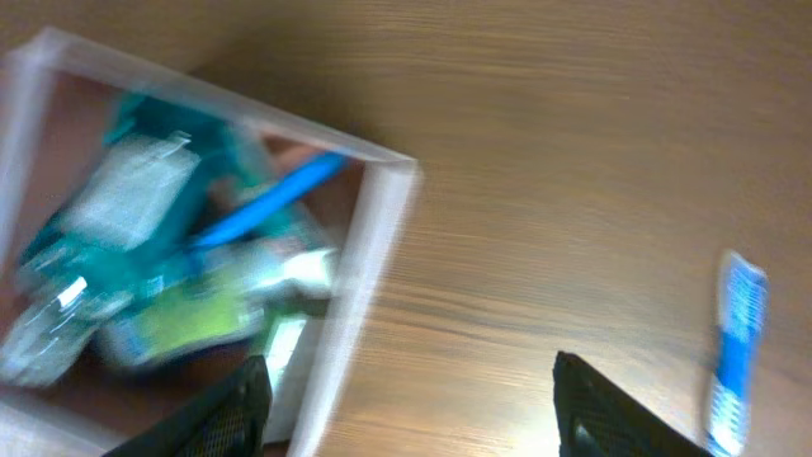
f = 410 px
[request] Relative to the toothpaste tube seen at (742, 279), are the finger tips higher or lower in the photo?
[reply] lower
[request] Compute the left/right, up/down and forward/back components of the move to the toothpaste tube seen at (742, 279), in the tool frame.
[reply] 21.4 centimeters to the right, then 6.6 centimeters down, then 15.0 centimeters forward
